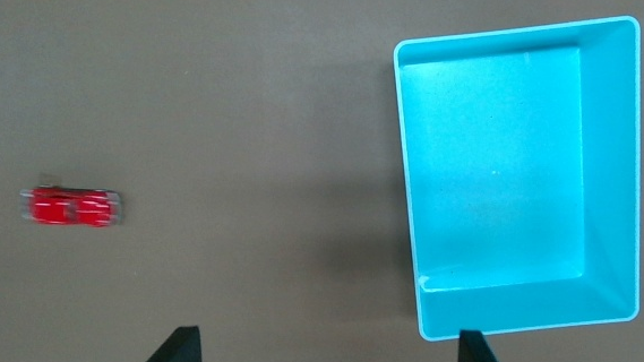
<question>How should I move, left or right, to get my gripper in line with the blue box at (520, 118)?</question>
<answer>right</answer>
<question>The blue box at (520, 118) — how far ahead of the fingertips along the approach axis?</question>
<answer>about 0.382 m</answer>
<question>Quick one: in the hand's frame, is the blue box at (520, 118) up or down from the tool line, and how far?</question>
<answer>up by 0.094 m</answer>
